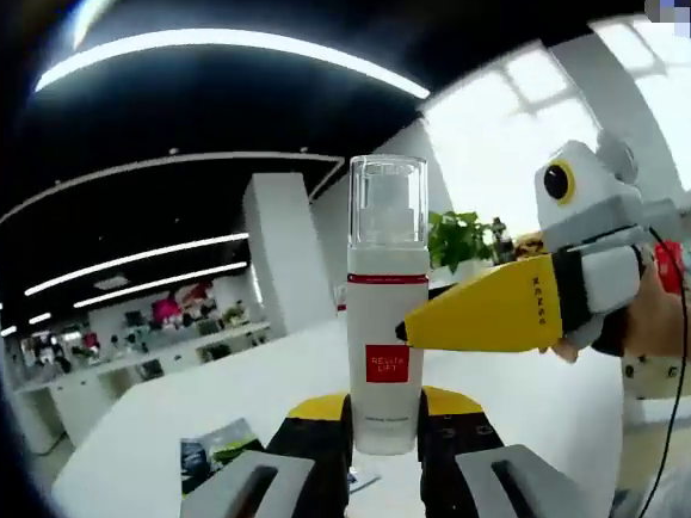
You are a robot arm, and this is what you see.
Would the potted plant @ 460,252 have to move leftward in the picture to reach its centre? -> yes
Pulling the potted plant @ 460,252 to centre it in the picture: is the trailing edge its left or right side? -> right
